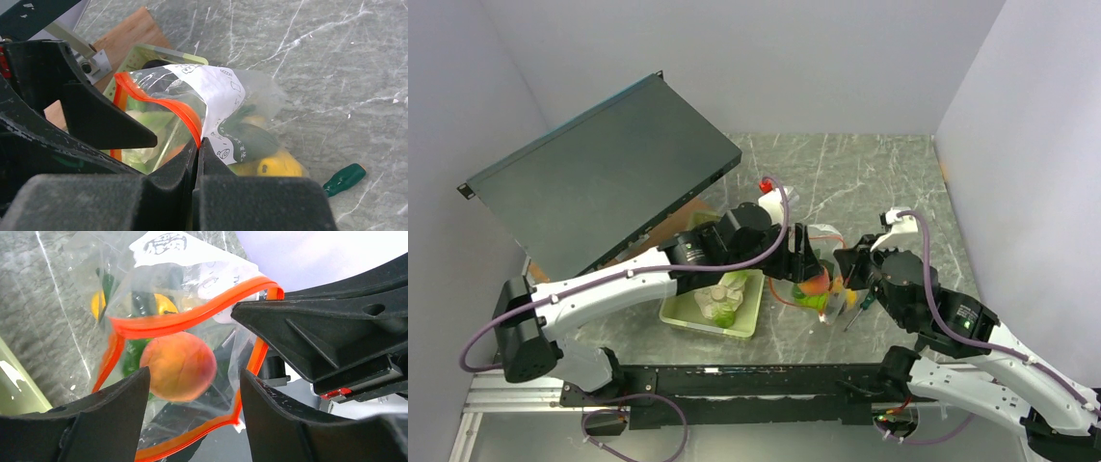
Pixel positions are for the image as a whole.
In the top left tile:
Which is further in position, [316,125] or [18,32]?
[316,125]

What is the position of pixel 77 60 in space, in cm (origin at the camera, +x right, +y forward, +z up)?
(-33.9, 54.0, 14.3)

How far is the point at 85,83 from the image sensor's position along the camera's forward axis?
17.7 cm

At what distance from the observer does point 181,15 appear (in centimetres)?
58.4

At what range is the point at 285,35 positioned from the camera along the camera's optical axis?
45.6 centimetres

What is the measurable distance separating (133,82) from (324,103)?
34.9 centimetres

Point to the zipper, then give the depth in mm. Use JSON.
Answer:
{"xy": [158, 99], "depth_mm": 152}

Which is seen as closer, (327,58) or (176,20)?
(327,58)

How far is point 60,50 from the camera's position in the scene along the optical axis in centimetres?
16.2

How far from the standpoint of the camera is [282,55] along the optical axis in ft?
1.450

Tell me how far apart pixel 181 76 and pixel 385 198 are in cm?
35.6

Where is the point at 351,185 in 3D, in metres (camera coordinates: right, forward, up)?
(0.218, 0.313, -0.108)

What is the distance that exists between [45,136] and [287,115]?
0.372 meters

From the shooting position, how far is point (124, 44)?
600mm

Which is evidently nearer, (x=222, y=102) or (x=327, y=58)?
(x=222, y=102)

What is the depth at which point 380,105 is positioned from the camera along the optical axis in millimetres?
352

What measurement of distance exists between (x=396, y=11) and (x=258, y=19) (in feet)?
0.865

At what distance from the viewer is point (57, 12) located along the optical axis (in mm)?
291
